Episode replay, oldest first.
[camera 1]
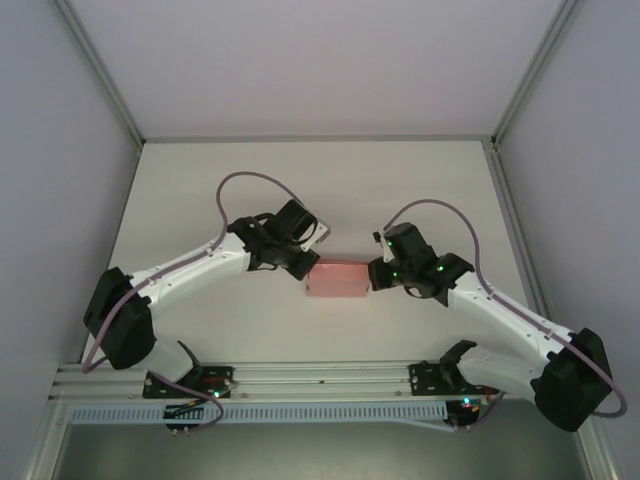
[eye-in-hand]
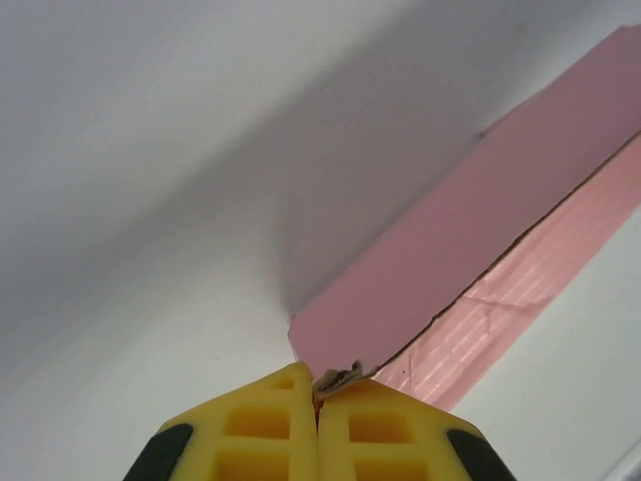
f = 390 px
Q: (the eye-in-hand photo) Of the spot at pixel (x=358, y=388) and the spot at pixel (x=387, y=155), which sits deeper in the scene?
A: spot at pixel (x=387, y=155)
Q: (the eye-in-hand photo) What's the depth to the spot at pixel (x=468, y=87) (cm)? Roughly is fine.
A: 22
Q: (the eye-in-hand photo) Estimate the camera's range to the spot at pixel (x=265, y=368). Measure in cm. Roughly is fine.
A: 21
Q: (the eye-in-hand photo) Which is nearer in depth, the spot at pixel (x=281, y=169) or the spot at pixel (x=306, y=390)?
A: spot at pixel (x=306, y=390)
